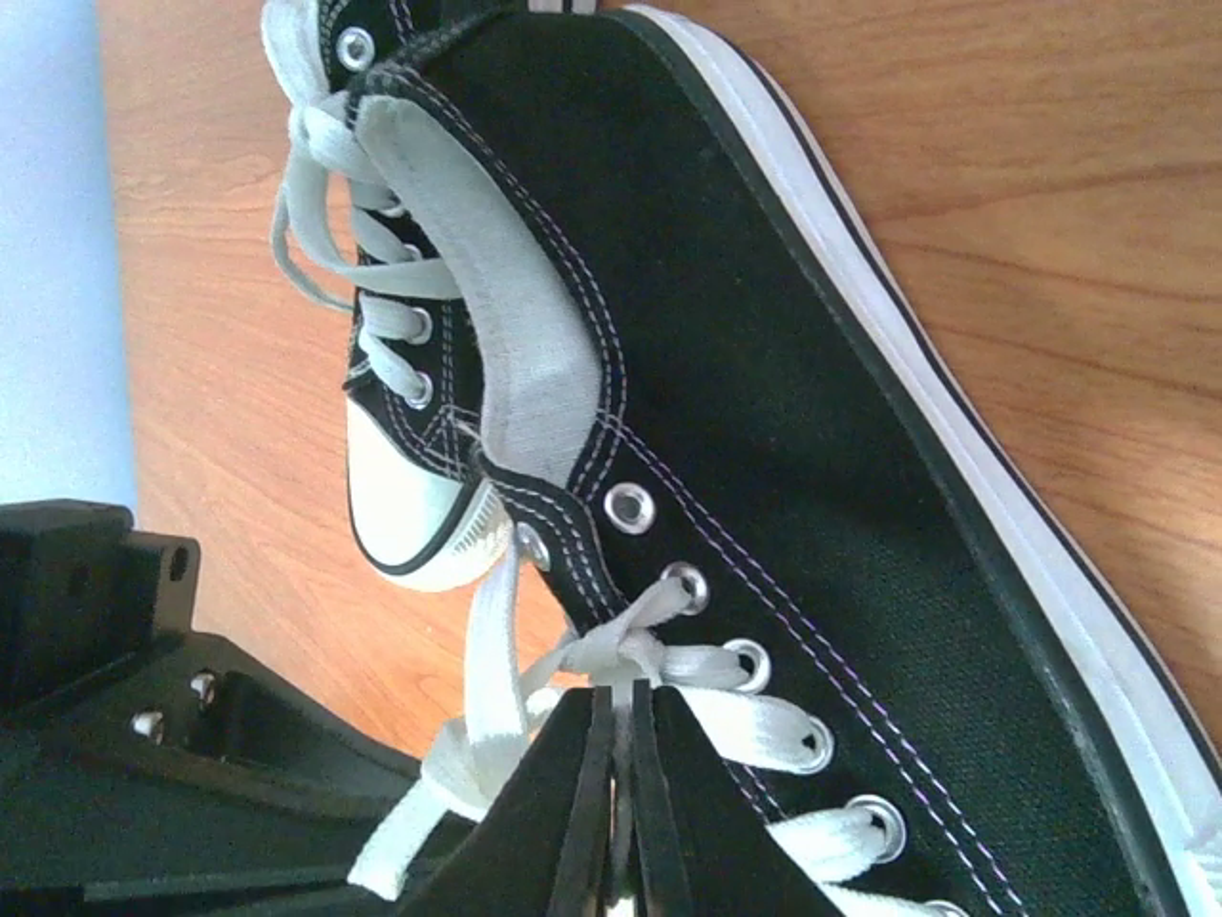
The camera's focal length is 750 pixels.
Looking through the camera, the shoe at 774,520 is about 13.3 centimetres away.
Taking depth into account, the metal eyelet at 631,507 and the white sole at 1173,774 are 9.1 centimetres apart.
The distance between the lens and the white sole at 1173,774 is 10.4 centimetres.
A gripper closing on the metal eyelet at 631,507 needs an opening of about 1.0 centimetres.
